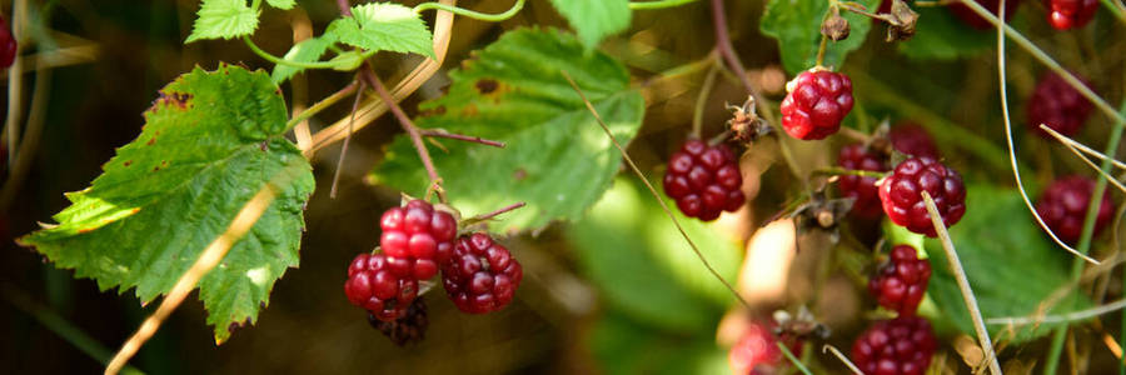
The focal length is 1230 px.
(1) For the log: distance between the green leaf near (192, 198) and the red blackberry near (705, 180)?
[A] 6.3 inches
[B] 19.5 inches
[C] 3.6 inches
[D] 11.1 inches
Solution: [C] 3.6 inches
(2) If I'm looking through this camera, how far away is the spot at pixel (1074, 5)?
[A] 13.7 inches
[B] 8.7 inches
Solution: [B] 8.7 inches
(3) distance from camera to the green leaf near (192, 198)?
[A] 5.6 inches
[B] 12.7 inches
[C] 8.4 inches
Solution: [C] 8.4 inches
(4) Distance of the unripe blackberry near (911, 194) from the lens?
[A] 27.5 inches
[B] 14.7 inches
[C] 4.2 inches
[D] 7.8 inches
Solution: [D] 7.8 inches
